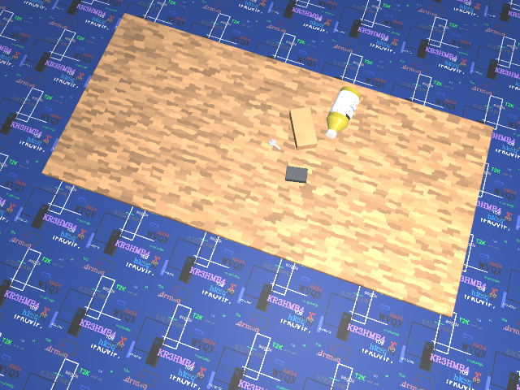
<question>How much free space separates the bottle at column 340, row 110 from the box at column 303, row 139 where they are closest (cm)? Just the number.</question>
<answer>2.8</answer>
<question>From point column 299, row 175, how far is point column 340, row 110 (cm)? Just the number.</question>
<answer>22.4</answer>
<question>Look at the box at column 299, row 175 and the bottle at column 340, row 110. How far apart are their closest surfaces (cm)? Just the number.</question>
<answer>11.7</answer>
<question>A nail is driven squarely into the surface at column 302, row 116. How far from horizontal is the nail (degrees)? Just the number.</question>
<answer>90</answer>
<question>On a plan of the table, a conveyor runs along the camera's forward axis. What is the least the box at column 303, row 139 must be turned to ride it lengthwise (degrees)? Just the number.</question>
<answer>10</answer>
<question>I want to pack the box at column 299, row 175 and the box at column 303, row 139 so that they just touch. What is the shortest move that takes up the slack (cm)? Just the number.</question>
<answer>5.9</answer>
